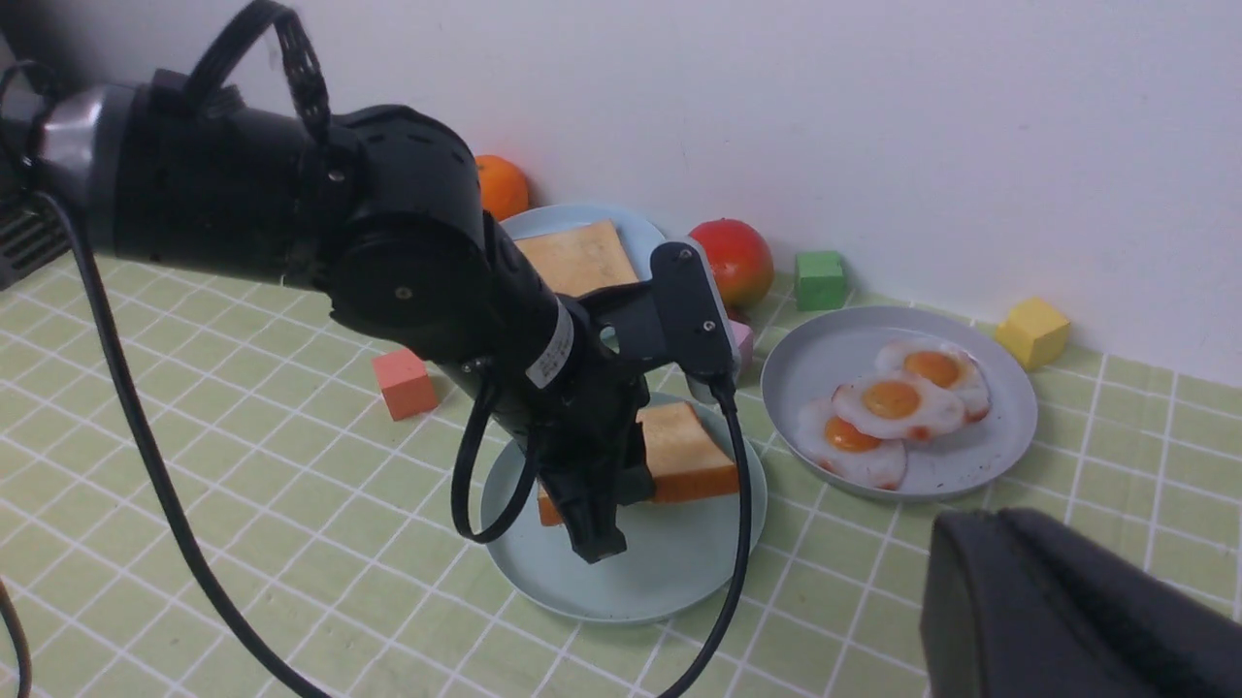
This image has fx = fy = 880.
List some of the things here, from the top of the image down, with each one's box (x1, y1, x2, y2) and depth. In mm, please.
- green block: [795, 251, 848, 311], 697 mm
- yellow block: [995, 298, 1070, 370], 627 mm
- gray plate: [761, 306, 1038, 501], 674 mm
- fried egg: [875, 338, 991, 423], 643 mm
- fried egg: [832, 370, 965, 441], 606 mm
- fried egg: [795, 397, 907, 490], 599 mm

